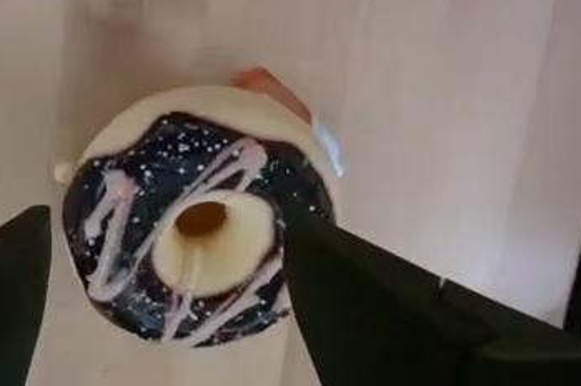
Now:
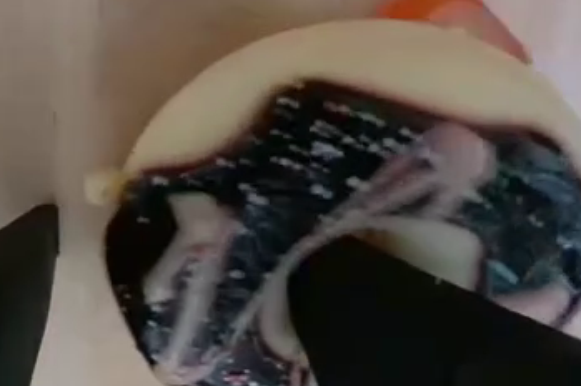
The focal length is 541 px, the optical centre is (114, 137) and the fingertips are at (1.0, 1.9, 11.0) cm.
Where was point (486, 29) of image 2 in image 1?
[281, 95]
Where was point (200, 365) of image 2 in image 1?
[116, 284]
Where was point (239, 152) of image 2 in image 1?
[141, 148]
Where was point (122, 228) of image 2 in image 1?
[74, 193]
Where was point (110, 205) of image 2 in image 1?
[68, 181]
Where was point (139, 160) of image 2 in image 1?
[88, 154]
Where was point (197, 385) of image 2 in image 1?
[114, 300]
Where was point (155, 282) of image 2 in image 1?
[91, 224]
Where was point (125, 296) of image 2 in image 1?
[73, 236]
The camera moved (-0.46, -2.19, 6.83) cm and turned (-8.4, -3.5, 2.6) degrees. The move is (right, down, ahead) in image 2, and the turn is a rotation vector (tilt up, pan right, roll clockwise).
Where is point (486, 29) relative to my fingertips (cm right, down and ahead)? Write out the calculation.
In image 1: (281, 95)
Lens distortion: small
Corrected for the turn = (281, 95) rotated by (8.4, 3.5, -2.6) degrees = (318, 3)
Disparity in x = 318 - 486 = -168 px
Pixels from centre = 318 - 114 = 204 px
Depth = (focal length × move right - pixels from centre × move ahead) / disparity = (541 × (-0.46) - 204 × 6.83) / (-168) = (-248.86 - 1393.32) / (-168) = -1642.18 / (-168) = 9.8 cm
Right of the camera = (x - centre x) × depth / focal length = (486 - 114) × 9.8 / 541 = 6.7 cm
Down from the camera = (y - centre y) × depth / focal length = (29 - 137) × 9.8 / 541 = -2.0 cm
Offset = (right, down, depth) - fingertips = (6.7, -2.0, 9.8) - (1.0, 1.9, 11.0) = (5.7, -3.9, -1.2) cm
Between the fingers? no
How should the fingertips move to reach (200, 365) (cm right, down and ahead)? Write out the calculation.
In image 1: (116, 284)
Lens distortion: small
Corrected for the turn = (116, 284) rotated by (8.4, 3.5, -2.6) degrees = (153, 201)
Disparity in y = 201 - 365 = -164 px
Pixels from centre = 201 - 137 = 64 px
Depth = (focal length × move down - pixels from centre × move ahead) / disparity = (541 × (-2.19) - 64 × 6.83) / (-164) = (-1184.79 - 437.12) / (-164) = -1621.91 / (-164) = 9.9 cm
Right of the camera = (x - centre x) × depth / focal length = (200 - 114) × 9.9 / 541 = 1.6 cm
Down from the camera = (y - centre y) × depth / focal length = (365 - 137) × 9.9 / 541 = 4.2 cm
Offset = (right, down, depth) - fingertips = (1.6, 4.2, 9.9) - (1.0, 1.9, 11.0) = (0.6, 2.3, -1.1) cm
Between the fingers? maybe
